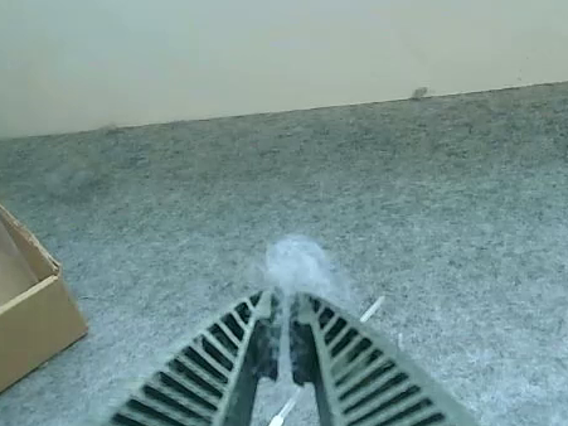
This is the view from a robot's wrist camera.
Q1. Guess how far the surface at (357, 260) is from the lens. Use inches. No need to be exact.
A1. 12 in

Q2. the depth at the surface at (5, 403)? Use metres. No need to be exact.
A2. 0.28 m

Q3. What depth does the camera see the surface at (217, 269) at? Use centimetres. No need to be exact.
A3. 33 cm

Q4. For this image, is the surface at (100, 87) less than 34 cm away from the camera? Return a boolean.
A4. false

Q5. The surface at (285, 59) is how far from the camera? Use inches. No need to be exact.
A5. 18 in

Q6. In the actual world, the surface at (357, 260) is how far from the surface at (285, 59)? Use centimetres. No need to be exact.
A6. 20 cm

